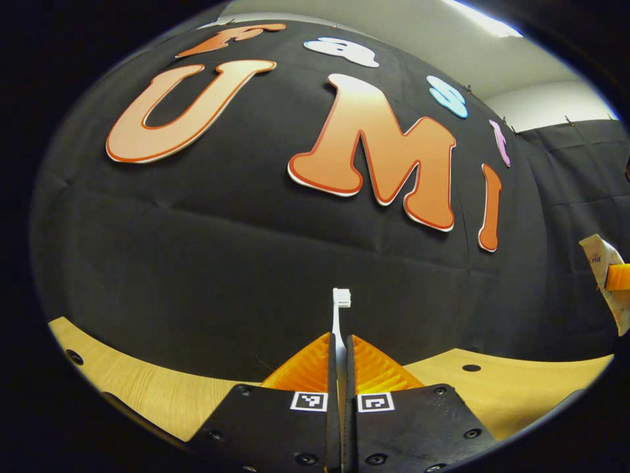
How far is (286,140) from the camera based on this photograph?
294mm

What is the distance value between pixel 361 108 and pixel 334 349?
0.439m

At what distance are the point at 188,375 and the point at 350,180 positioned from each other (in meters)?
0.480

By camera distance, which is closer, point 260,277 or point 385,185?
point 260,277

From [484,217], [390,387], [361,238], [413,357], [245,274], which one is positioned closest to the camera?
[390,387]

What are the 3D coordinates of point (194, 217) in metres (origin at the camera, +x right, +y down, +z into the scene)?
(-0.167, -0.030, 0.255)

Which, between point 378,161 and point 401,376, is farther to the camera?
point 378,161

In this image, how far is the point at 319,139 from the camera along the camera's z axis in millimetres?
310

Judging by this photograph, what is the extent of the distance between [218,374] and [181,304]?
15.5 cm

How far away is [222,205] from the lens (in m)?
0.268

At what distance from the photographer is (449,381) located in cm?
28.8

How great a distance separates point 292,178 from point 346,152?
110 mm

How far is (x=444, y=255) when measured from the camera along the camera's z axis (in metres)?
0.406

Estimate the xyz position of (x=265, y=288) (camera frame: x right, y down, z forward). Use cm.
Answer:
(-7.3, 8.4, 28.9)

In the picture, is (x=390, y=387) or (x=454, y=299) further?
(x=454, y=299)

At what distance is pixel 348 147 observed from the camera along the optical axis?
0.327 meters

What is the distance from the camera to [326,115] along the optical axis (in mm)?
315

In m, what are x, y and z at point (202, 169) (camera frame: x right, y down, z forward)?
(-0.163, -0.108, 0.256)

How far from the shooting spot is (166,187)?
0.239m

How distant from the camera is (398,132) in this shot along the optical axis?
36.3cm

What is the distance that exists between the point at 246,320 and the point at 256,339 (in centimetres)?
4.0

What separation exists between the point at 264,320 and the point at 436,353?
1.640 ft

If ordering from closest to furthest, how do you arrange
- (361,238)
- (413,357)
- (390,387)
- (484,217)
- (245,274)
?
(390,387)
(245,274)
(361,238)
(413,357)
(484,217)
